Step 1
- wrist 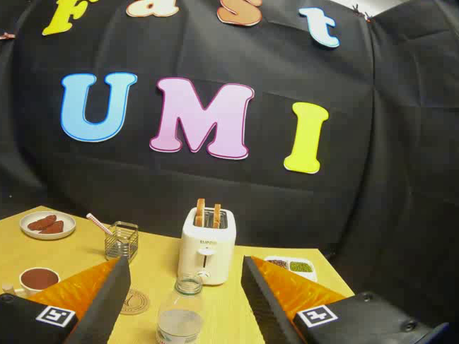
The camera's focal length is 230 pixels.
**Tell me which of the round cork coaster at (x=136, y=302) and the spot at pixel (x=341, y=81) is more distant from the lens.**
The spot at pixel (x=341, y=81)

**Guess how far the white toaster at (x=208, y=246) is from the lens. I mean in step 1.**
46.8cm

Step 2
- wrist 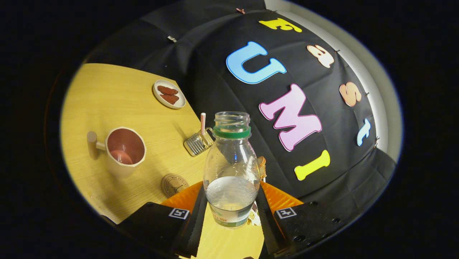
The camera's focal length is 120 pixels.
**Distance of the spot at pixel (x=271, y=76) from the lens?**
57.0cm

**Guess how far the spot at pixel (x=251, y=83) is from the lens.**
60.0cm

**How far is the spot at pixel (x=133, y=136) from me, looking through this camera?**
15.4cm

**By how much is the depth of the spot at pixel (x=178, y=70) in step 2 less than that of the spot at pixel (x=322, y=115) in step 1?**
19.5cm

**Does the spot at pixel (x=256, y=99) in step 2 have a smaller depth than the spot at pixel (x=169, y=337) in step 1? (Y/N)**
N

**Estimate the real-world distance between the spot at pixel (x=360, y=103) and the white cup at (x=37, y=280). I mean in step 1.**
124.3cm

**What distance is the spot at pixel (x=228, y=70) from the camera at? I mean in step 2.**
60.3cm

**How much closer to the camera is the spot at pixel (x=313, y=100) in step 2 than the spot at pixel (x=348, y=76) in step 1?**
29.8cm

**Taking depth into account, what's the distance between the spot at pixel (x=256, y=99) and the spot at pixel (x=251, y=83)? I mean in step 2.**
10.7cm

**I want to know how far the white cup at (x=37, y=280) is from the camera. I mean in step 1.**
25.7cm

